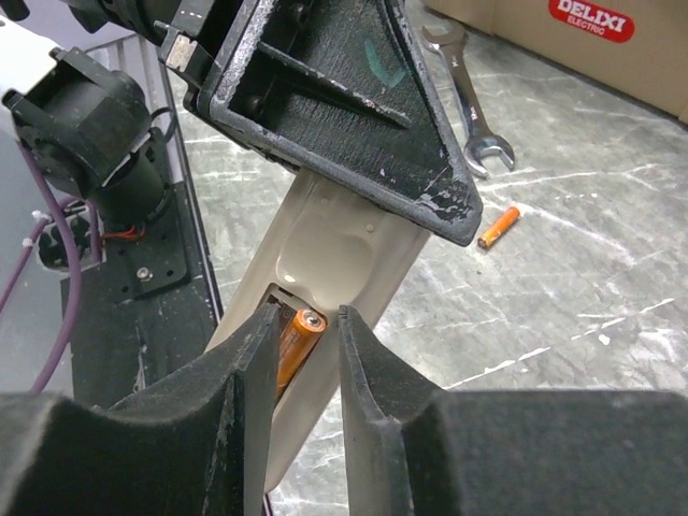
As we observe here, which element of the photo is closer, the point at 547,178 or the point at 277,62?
the point at 277,62

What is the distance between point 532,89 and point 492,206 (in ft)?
0.493

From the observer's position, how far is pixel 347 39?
139mm

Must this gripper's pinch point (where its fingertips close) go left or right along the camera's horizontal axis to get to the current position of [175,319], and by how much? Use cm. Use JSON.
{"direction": "left", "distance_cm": 12.6}

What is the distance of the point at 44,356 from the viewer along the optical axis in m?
0.370

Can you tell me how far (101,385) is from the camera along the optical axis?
1.150 feet

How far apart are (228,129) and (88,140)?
228 mm

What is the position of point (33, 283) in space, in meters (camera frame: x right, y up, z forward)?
(-0.281, -0.023, 0.408)

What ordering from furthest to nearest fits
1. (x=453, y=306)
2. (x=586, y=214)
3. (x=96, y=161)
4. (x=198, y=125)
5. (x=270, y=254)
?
(x=198, y=125) → (x=586, y=214) → (x=453, y=306) → (x=96, y=161) → (x=270, y=254)

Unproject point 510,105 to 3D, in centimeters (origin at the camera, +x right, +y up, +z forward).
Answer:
(16.0, 14.8, 45.7)

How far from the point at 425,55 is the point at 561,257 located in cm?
27.4

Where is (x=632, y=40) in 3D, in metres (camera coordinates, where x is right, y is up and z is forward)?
(0.241, 0.182, 0.395)

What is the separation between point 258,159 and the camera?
0.459 metres

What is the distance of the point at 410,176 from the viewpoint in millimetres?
136

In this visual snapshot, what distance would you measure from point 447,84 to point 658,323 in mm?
292

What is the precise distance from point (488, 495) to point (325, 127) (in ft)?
0.402

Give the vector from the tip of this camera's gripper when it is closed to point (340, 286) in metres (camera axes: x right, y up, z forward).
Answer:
(0.011, 0.009, 0.003)

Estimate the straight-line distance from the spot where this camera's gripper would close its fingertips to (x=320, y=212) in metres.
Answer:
0.033

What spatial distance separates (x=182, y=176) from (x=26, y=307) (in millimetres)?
183

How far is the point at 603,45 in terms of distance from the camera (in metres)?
0.419

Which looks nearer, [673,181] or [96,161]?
[96,161]

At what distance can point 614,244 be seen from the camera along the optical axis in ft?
1.216

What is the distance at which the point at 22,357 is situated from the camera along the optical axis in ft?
1.218

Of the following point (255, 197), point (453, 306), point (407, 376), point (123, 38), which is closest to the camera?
point (407, 376)

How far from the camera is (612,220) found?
0.382 m

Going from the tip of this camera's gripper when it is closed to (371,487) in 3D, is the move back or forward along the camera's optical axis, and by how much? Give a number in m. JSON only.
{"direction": "back", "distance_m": 0.090}

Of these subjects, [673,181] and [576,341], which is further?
[673,181]
